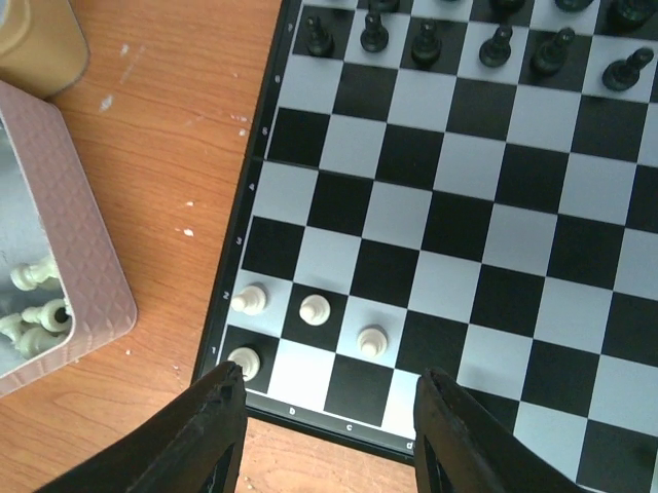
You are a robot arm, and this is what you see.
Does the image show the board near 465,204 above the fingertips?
Yes.
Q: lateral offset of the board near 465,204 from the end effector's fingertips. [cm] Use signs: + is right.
6.8
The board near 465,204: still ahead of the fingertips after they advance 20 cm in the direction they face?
No.
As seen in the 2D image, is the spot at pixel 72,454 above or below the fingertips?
Below.
